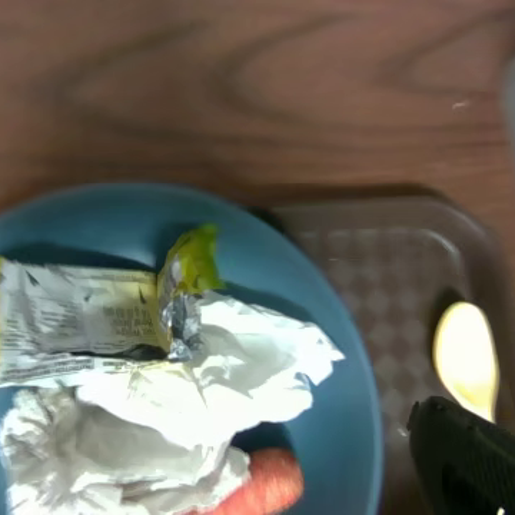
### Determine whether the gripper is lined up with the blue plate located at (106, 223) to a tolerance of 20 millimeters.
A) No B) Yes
A

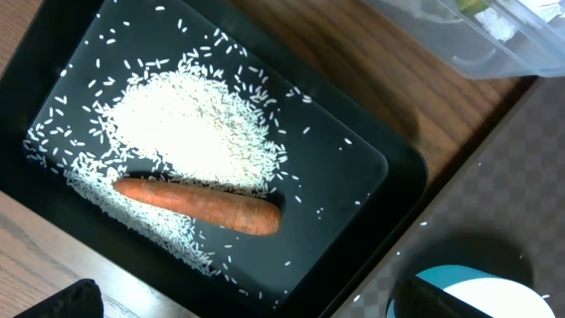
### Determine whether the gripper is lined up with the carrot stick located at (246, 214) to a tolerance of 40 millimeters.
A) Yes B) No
B

